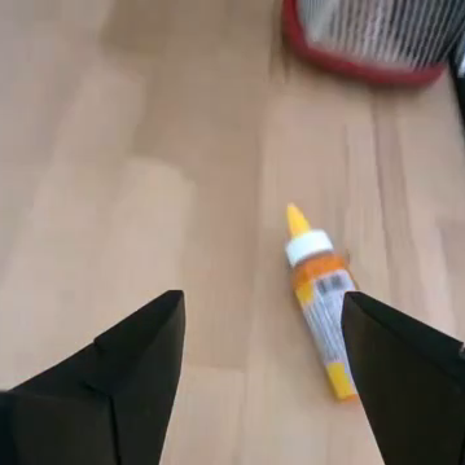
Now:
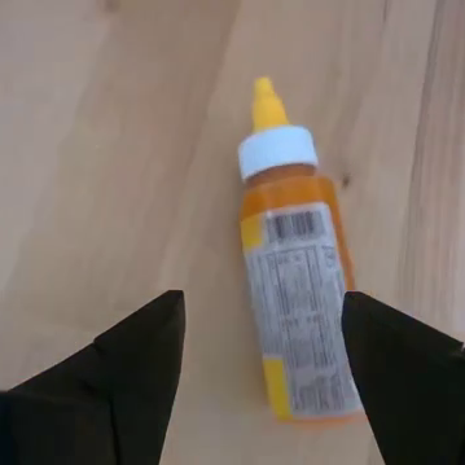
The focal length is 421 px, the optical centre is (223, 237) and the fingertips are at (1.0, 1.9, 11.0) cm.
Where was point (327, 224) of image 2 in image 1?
[348, 280]
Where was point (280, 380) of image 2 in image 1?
[341, 373]
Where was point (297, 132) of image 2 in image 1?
[318, 233]
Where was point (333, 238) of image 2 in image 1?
[353, 288]
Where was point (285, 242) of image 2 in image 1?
[326, 294]
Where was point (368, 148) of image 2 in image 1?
[356, 236]
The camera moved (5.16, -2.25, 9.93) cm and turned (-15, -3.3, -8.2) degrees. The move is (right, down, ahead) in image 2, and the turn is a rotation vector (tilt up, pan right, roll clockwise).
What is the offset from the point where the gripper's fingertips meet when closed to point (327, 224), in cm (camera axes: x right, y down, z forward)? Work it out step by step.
Match in image 1: (348, 280)
Lens distortion: small
Corrected for the turn = (348, 280) rotated by (15, 3.3, 8.2) degrees = (376, 189)
Disparity in x = 376 − 327 = 49 px
Pixels from centre = 376 − 223 = 153 px
Depth = (focal length × move right − pixels from centre × move ahead) ÷ disparity = (421 × 5.16 − 153 × 9.93) ÷ 49 = (2172.36 − 1519.29) ÷ 49 = 653.07 ÷ 49 = 13.3 cm
Right of the camera = (x − centre x) × depth ÷ focal length = (327 − 223) × 13.3 ÷ 421 = 3.3 cm
Down from the camera = (y − centre y) × depth ÷ focal length = (224 − 237) × 13.3 ÷ 421 = -0.4 cm
Offset = (right, down, depth) − fingertips = (3.3, -0.4, 13.3) − (1.0, 1.9, 11.0) = (2.3, -2.3, 2.3) cm
Would the fingertips close on that exact spot? no
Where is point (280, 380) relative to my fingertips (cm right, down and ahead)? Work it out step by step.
Match in image 1: (341, 373)
Lens distortion: small
Corrected for the turn = (341, 373) rotated by (15, 3.3, 8.2) degrees = (348, 276)
Disparity in y = 276 − 380 = -104 px
Pixels from centre = 276 − 237 = 39 px
Depth = (focal length × move down − pixels from centre × move ahead) ÷ disparity = (421 × (-2.25) − 39 × 9.93) ÷ (-104) = (-947.25 − 387.27) ÷ (-104) = -1334.52 ÷ (-104) = 12.8 cm
Right of the camera = (x − centre x) × depth ÷ focal length = (280 − 223) × 12.8 ÷ 421 = 1.7 cm
Down from the camera = (y − centre y) × depth ÷ focal length = (380 − 237) × 12.8 ÷ 421 = 4.3 cm
Offset = (right, down, depth) − fingertips = (1.7, 4.3, 12.8) − (1.0, 1.9, 11.0) = (0.7, 2.4, 1.8) cm
Would the fingertips close on that exact spot? no
